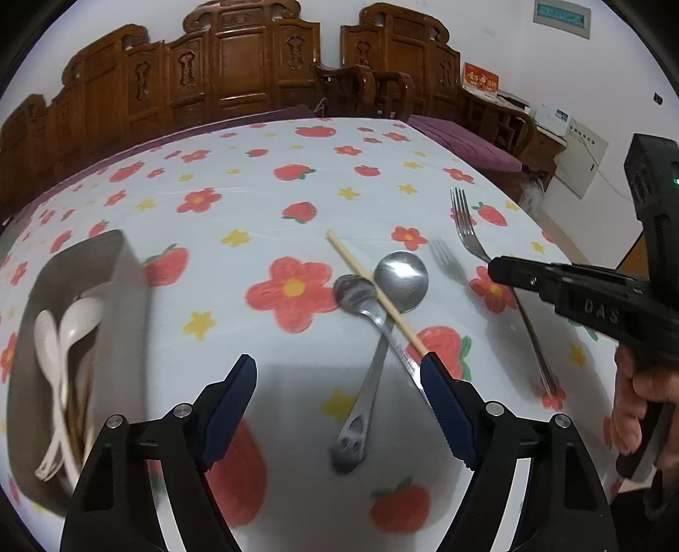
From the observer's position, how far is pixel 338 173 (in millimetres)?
319

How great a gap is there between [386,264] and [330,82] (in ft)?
3.06

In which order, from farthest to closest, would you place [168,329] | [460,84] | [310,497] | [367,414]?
[460,84], [168,329], [367,414], [310,497]

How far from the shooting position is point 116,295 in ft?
0.40

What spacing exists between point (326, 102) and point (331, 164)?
2.336ft

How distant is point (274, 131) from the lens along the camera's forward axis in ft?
1.41

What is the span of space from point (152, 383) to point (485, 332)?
248 mm

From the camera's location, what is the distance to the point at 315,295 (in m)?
0.19

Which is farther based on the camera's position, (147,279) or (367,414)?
(147,279)

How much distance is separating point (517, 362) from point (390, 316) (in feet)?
0.37

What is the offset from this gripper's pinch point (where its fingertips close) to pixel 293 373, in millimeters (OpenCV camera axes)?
(-28, 18, 23)

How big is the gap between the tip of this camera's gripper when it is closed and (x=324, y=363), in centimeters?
3.3

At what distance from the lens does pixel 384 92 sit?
2.255ft

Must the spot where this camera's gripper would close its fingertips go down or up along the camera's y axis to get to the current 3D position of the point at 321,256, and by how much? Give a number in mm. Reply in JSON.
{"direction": "up", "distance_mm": 62}

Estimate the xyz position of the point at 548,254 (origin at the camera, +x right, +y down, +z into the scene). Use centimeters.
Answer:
(28.0, -4.6, 26.3)

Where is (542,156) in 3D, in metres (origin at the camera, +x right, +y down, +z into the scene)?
(1.145, -0.744, 0.990)

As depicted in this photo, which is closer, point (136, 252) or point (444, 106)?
point (136, 252)

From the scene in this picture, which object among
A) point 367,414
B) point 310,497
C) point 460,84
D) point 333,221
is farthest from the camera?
point 460,84

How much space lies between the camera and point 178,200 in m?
0.27

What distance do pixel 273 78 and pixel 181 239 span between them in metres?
1.06

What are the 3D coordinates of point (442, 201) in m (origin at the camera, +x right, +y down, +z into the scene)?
(0.131, -0.110, 0.299)

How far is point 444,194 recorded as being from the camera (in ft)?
1.03

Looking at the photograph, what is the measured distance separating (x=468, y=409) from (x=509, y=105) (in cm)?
181.0

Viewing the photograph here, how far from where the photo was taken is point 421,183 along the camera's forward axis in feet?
1.07

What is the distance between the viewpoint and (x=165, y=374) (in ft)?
0.46

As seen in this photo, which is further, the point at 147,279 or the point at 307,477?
the point at 147,279

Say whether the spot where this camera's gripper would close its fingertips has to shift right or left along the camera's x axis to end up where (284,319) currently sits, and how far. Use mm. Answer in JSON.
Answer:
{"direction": "left", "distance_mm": 37}
